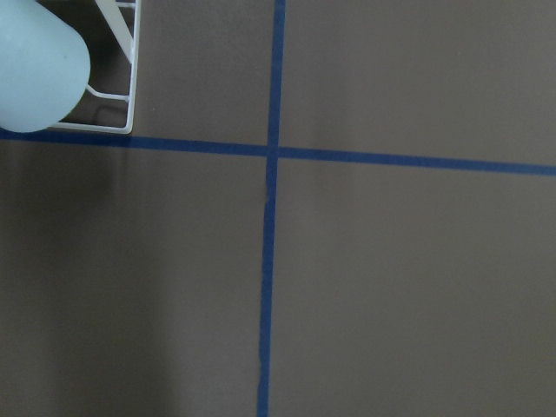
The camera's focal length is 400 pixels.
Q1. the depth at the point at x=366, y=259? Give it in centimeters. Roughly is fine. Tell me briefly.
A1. Close to 36 cm.

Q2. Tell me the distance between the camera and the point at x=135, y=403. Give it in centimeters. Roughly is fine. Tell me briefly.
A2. Maybe 33 cm.

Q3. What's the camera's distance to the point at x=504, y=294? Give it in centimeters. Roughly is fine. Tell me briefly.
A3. About 38 cm from the camera.

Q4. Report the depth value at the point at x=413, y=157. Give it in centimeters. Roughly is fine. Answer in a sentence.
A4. I'd say 37 cm.

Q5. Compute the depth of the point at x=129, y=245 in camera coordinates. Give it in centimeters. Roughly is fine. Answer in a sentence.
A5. It's roughly 33 cm from the lens.

